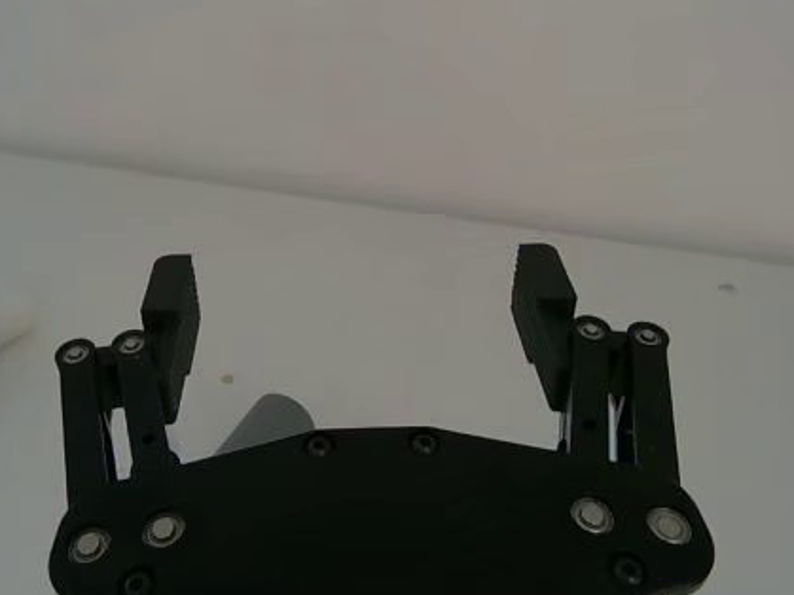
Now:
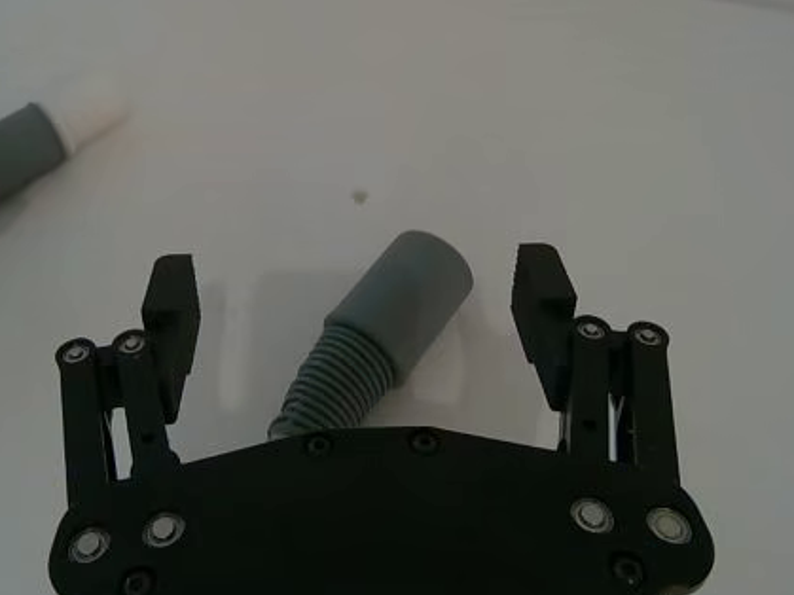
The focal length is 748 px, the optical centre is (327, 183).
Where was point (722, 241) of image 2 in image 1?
[493, 400]
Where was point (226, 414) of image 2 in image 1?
hidden
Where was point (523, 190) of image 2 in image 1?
[352, 371]
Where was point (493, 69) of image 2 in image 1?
[327, 282]
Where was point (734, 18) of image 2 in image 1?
[498, 241]
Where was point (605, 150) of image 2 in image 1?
[410, 339]
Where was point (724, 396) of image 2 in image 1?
hidden
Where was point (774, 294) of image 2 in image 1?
[529, 435]
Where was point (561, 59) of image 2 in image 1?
[377, 274]
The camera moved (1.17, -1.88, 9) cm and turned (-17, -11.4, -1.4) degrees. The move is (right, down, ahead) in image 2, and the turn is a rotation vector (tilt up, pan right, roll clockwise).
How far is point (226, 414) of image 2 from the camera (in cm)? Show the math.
In image 1: hidden, so can't triangulate
Depth ≈ 21.5 cm
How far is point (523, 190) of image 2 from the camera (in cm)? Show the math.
In image 1: (352, 371)
Lens distortion: small
Without the rotation = (352, 371) rotated by (17, 11.4, 1.4) degrees = (500, 149)
Shift in y = 149 - 190 = -41 px
Pixels from centre = 149 - 183 = -34 px
Depth = (focal length · move down - pixels from centre · move ahead) / shift = (748 · (-1.88) - (-34) · 9) / (-41) = (-1406.24 - (-306)) / (-41) = -1100.24 / (-41) = 26.8 cm
